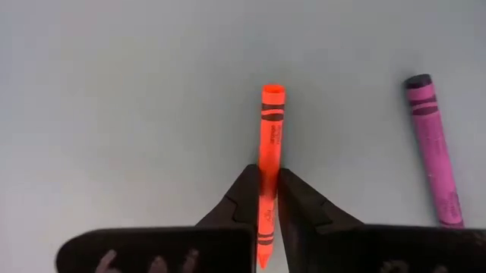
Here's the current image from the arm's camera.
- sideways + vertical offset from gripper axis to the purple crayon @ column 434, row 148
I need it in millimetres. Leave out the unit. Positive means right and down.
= [64, -17]
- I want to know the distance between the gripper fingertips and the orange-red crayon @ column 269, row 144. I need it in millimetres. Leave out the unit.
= 20
